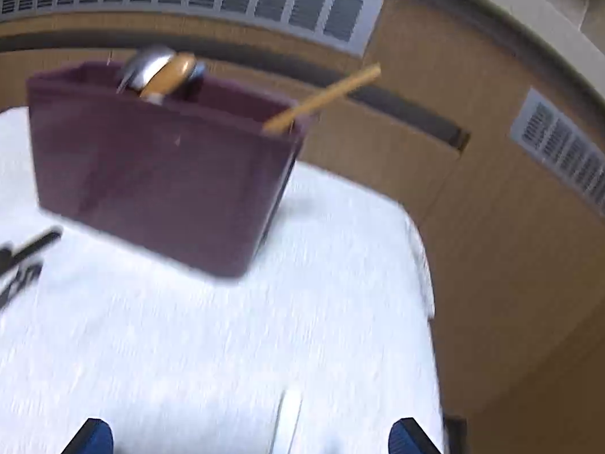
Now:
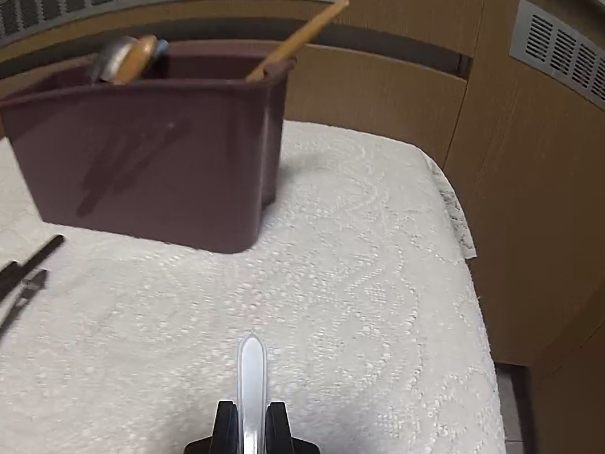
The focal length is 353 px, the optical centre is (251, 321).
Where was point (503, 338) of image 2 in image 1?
[446, 391]
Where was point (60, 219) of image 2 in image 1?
[60, 210]
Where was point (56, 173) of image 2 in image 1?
[70, 168]
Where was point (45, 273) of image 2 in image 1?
[40, 264]
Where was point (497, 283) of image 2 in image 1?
[450, 340]
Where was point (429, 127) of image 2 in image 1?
[416, 189]
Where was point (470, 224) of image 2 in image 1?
[434, 283]
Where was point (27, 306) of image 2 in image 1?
[19, 294]
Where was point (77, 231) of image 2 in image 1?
[76, 226]
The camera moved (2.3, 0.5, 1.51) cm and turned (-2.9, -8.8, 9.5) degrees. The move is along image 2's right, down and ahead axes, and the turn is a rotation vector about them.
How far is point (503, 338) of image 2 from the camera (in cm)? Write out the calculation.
Match in image 1: (446, 391)
Lens distortion: too large to triangulate
Estimated depth ≈ 56.1 cm
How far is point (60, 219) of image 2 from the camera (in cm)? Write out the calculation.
Match in image 1: (60, 210)
Lens distortion: too large to triangulate
Estimated depth ≈ 22.4 cm
